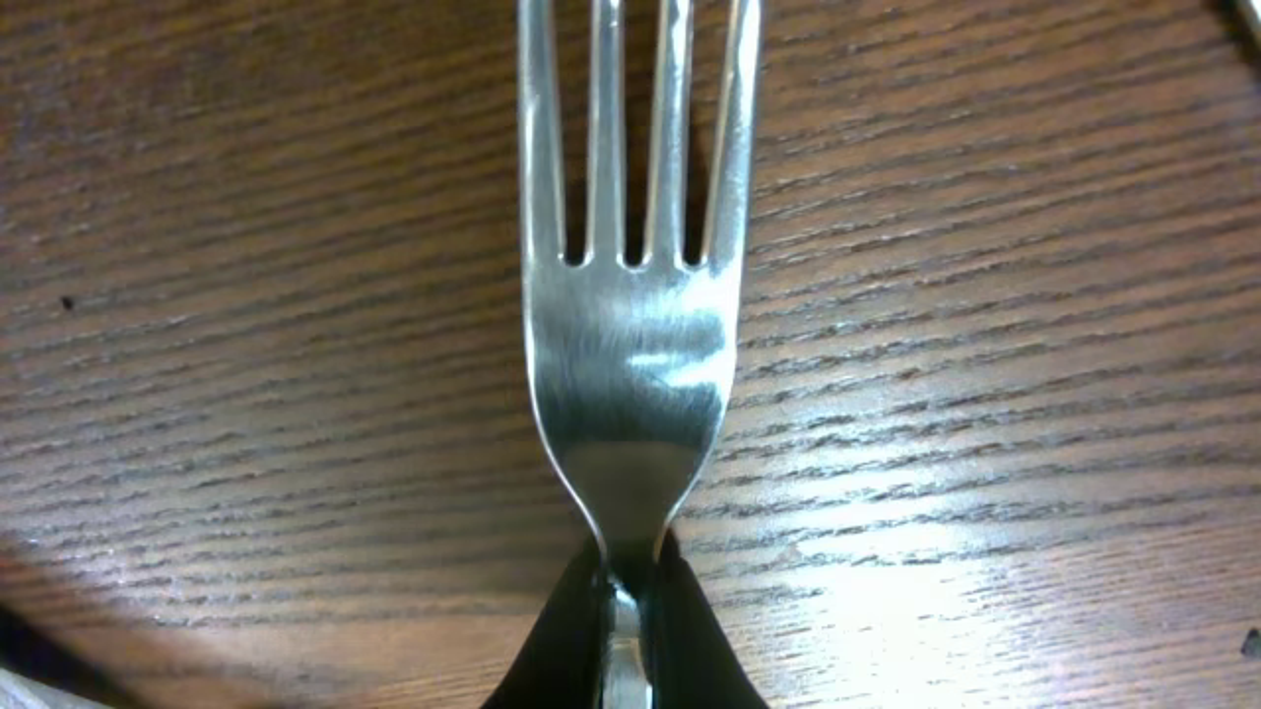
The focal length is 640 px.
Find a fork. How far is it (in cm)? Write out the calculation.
Position in the image: (627, 316)
Opposite edges: (527, 354), (735, 354)
Size in the image = 735 − 527 = 208 px
True size ≈ 2.6 cm
Distance from the camera = focal length × true size ÷ size in the image = 640 × 2.6 ÷ 208 = 8.0 cm
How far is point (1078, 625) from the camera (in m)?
0.101
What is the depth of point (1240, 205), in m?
0.078
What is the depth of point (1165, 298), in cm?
8.2
